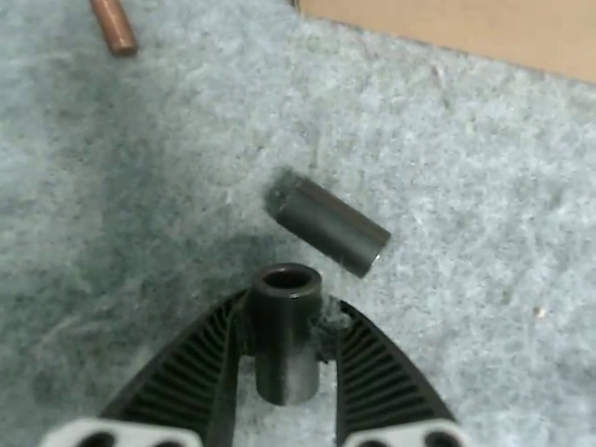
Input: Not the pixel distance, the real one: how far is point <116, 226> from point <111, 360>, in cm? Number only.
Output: 4.1
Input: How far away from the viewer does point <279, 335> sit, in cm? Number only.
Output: 10.4
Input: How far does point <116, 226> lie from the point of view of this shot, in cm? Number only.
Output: 13.5
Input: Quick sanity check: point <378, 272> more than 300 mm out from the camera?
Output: no
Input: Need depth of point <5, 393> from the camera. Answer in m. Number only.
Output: 0.120
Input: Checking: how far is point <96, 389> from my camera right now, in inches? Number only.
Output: 4.8
